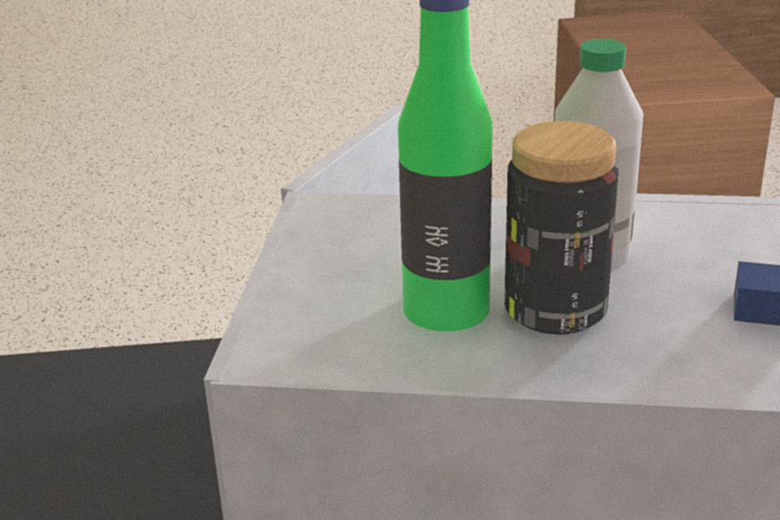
[request] Checking: how far is point (242, 233) from my camera right now?
[reply] Around 3153 mm
[request] Give me the depth of the jar at (560, 226).
[reply] Around 694 mm
[request] Let me know the depth of the bottle at (445, 178).
[reply] Around 692 mm
[request] In this image, is point (98, 250) over 6000 mm away from the camera? Answer yes or no.
[reply] No
[request] Find the depth of point (238, 454).
[reply] Around 733 mm
[request] Depth ordering question: point (329, 199) in front of point (171, 251) relative to the camera? Answer yes or no.
[reply] Yes
